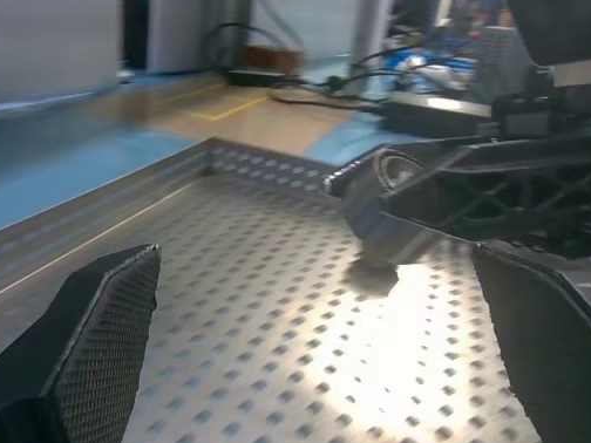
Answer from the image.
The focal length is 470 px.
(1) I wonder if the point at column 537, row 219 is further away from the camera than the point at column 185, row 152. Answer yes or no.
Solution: No.
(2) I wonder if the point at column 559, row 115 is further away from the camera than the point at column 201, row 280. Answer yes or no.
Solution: No.
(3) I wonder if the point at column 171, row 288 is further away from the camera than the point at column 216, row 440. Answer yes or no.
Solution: Yes.
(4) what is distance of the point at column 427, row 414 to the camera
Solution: Roughly 8.9 inches.
